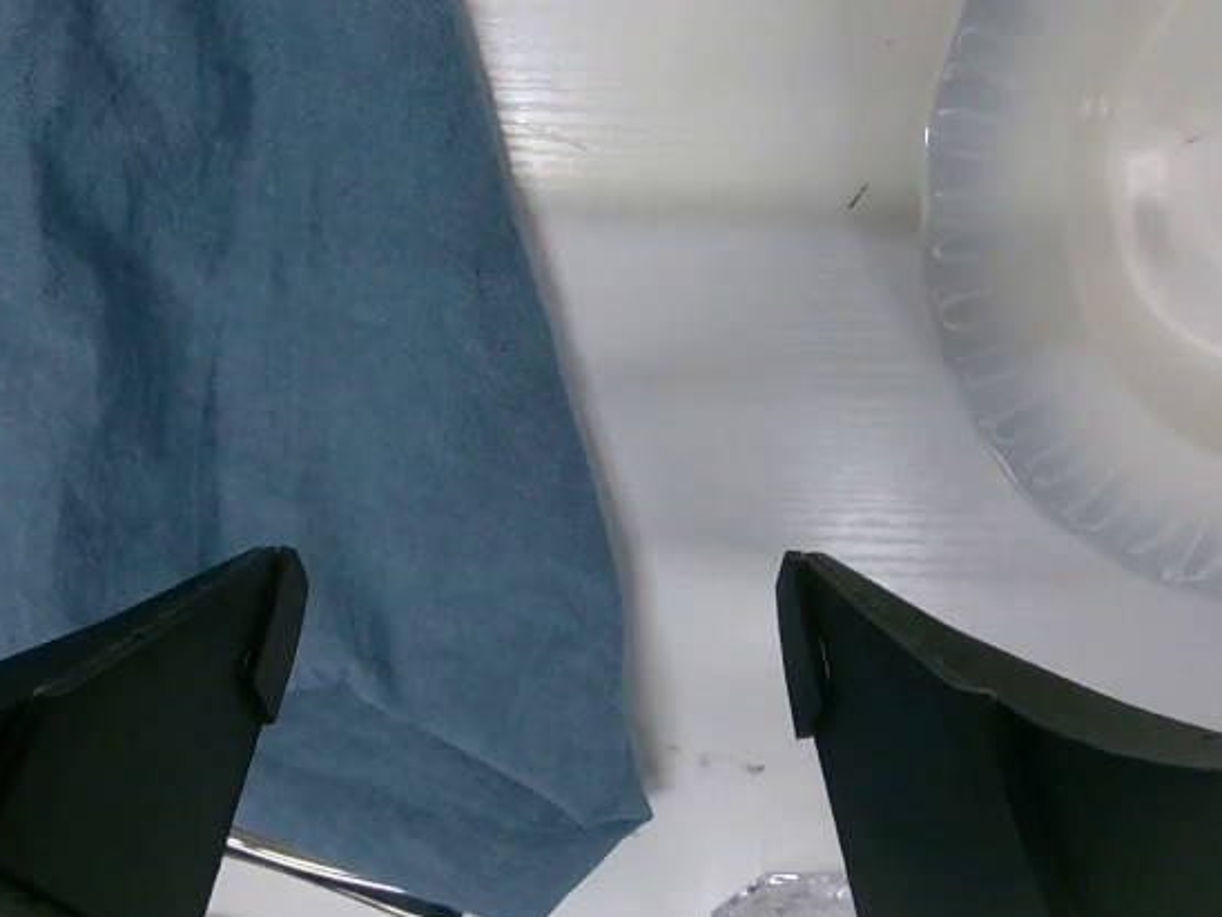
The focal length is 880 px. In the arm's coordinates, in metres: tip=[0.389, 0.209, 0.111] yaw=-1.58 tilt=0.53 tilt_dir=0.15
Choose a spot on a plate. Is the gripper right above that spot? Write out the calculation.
Plate: pixel (1109, 262)
Spot straight below the gripper: (581, 416)
Gap right in the picture ≈ 0.130 m
Gap up in the picture ≈ 0.042 m
Picture right, in the arm's axes = (cos(yaw), sin(yaw)) = (cos(-1.58), sin(-1.58)) = (-0.009, -1.000)
Picture up, in the arm's axes = (-sin(yaw), cos(yaw)) = (1.000, -0.009)
Move = gap right × picture right + gap up × picture up = 0.130 × (-0.009, -1.000) + 0.042 × (1.000, -0.009) = (0.041, -0.130) m
Goal = tip + move = (0.389, 0.209) + (0.041, -0.130) = (0.430, 0.079) m
Distance to move = √(0.041² + (-0.130)²) = 0.136 m
Lined up (within 0.02 m)? 0.136 ≥ 0.02, so no
